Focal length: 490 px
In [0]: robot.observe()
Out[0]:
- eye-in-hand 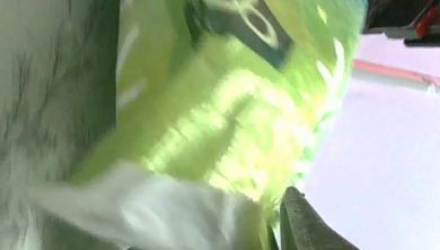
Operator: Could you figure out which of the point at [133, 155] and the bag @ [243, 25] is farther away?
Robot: bag @ [243, 25]
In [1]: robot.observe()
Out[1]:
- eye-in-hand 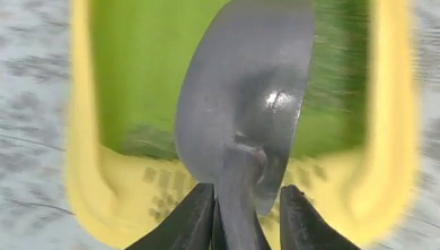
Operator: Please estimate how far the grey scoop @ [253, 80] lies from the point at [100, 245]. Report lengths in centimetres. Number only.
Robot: 35.7
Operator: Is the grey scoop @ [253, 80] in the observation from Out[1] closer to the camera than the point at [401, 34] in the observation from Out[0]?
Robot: yes
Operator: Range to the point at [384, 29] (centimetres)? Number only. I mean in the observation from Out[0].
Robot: 29.0
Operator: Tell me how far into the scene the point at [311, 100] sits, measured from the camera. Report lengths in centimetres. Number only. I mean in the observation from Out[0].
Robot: 11.8
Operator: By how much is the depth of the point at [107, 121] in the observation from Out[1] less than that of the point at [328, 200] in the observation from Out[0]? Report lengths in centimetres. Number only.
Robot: 30.3
